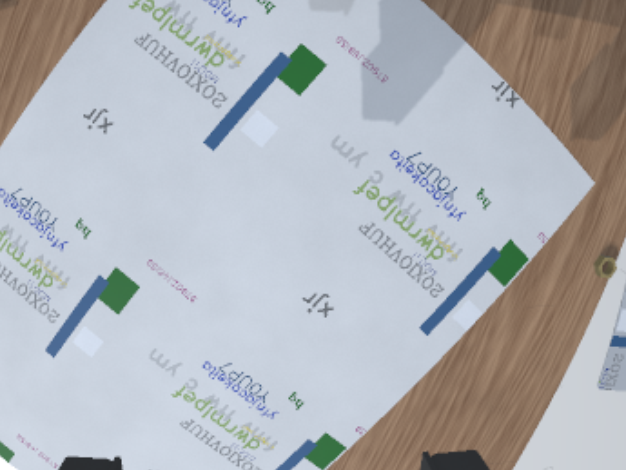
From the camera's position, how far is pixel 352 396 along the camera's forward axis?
0.234 metres

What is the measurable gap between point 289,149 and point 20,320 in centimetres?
14.4

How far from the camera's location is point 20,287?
217 millimetres

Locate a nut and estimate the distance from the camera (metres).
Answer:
[599,267], 0.225 metres

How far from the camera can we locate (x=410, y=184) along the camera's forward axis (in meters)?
0.219

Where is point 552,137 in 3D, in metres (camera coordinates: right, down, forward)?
(0.105, -0.044, 0.218)

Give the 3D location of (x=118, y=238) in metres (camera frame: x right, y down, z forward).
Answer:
(-0.081, 0.001, 0.216)

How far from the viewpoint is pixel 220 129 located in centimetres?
21.1

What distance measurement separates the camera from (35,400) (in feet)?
0.744

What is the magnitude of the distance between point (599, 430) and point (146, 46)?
11.32 inches

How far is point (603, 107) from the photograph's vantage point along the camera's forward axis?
21.7 centimetres

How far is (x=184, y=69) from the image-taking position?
0.206 metres

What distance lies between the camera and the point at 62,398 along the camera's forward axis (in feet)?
0.745
